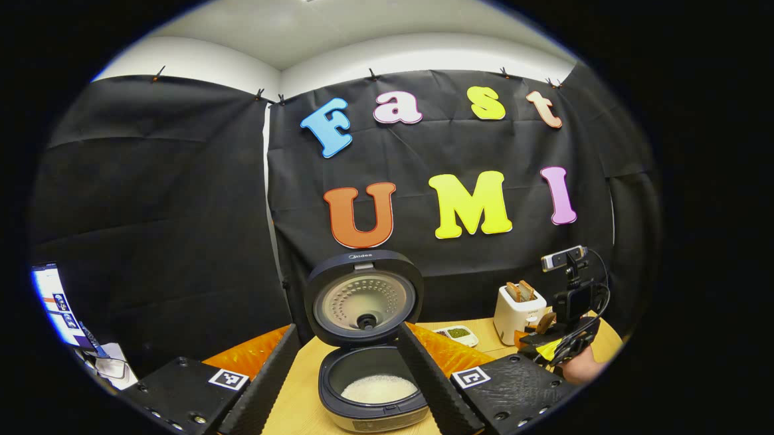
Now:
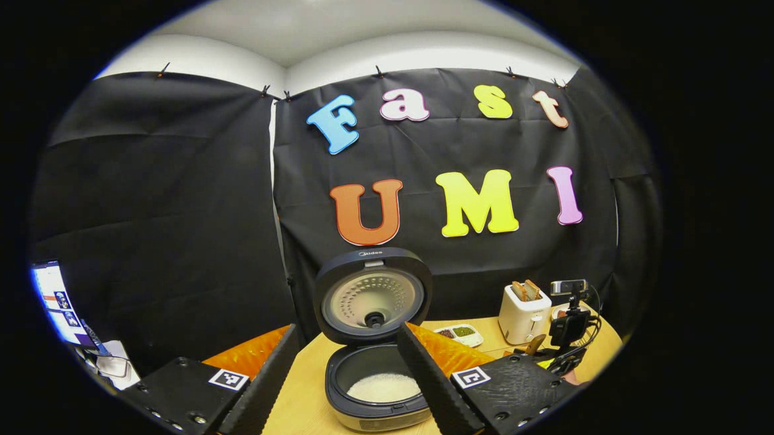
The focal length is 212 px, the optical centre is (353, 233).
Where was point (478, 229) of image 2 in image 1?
[471, 230]
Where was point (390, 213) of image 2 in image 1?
[383, 216]
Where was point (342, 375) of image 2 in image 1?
[335, 377]
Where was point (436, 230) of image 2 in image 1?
[430, 232]
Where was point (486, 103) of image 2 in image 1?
[479, 104]
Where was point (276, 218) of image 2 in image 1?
[270, 221]
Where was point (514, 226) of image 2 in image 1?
[507, 227]
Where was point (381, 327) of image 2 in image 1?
[374, 329]
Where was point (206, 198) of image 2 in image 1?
[201, 201]
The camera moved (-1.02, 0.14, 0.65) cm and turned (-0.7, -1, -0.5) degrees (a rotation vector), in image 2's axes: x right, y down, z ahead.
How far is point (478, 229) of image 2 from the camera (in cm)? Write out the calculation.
In image 1: (471, 230)
Lens distortion: too large to triangulate
Depth ≈ 71.6 cm
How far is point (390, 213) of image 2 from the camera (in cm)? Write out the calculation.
In image 1: (383, 216)
Lens distortion: small
Without the rotation = (383, 216) rotated by (0.7, 1, 0.5) degrees = (387, 214)
Parallax in x = 387 - 390 = -3 px, too small to triangulate
Depth ≈ 84.0 cm
